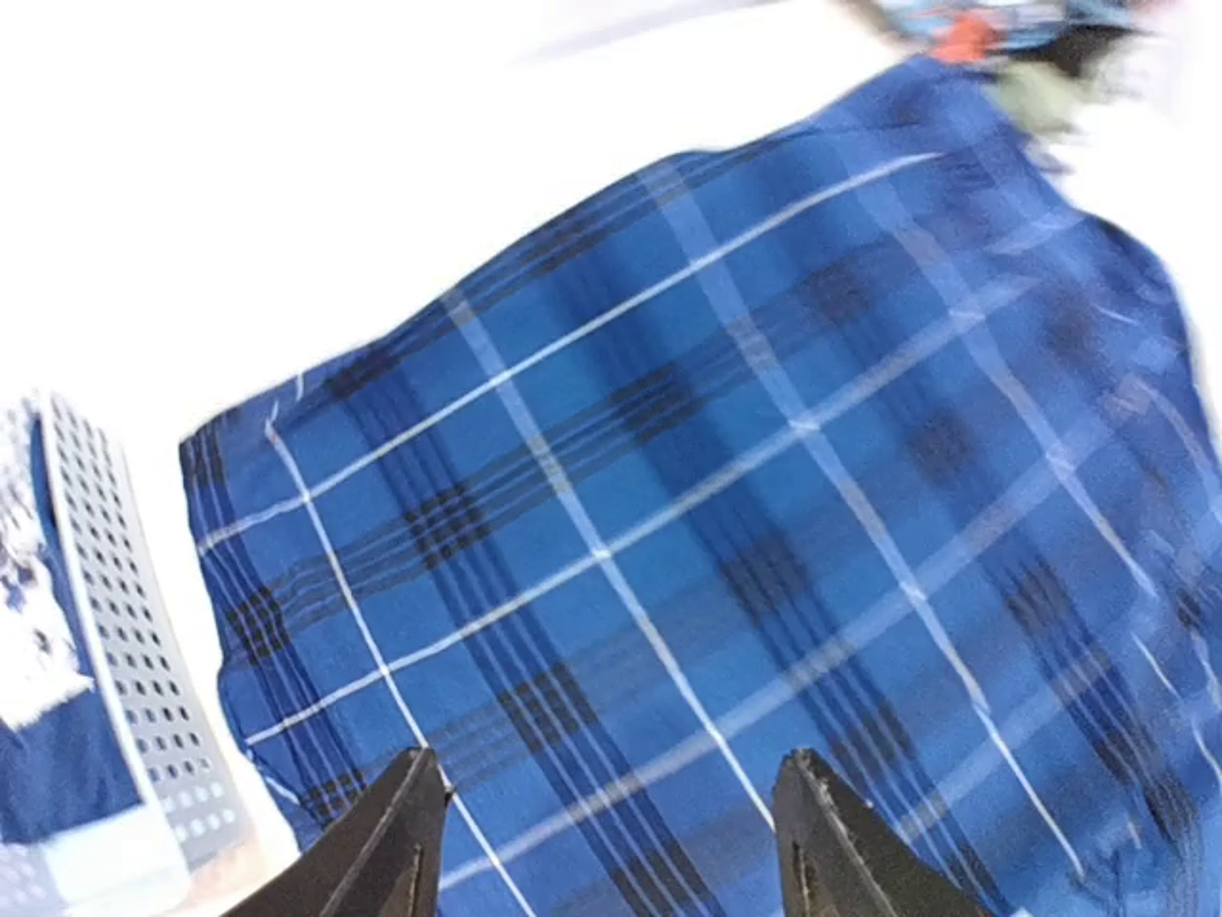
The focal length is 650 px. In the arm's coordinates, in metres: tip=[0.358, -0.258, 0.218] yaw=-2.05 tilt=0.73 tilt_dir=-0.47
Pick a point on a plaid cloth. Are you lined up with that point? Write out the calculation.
Plaid cloth: at (808, 444)
Spot straight below the gripper: (611, 691)
Gap right in the picture ≈ 0.103 m
Gap up in the picture ≈ 0.122 m
Picture right, in the arm's axes = (cos(yaw), sin(yaw)) = (cos(-2.05), sin(-2.05)) = (-0.461, -0.887)
Picture up, in the arm's axes = (-sin(yaw), cos(yaw)) = (0.887, -0.461)
Move = gap right · picture right + gap up · picture up = 0.103 · (-0.461, -0.887) + 0.122 · (0.887, -0.461) = (0.061, -0.148) m
New position = tip + move = (0.358, -0.258) + (0.061, -0.148) = (0.419, -0.406) m
Length of the move = √(0.061² + (-0.148)²) = 0.160 m
Lined up (within 0.02 m)? 0.160 ≥ 0.02, so no
